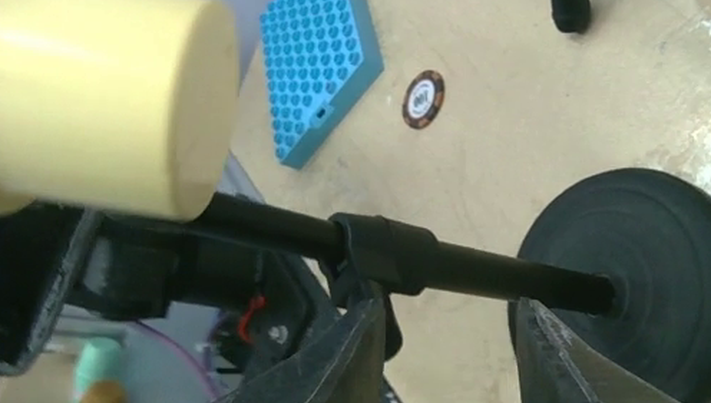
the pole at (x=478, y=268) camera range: 0.194 m
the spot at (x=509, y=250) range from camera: 0.321 m
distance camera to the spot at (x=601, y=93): 0.295 m
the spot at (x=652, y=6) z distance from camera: 0.281 m
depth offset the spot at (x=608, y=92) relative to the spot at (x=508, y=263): 0.085 m
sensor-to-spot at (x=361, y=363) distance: 0.110 m
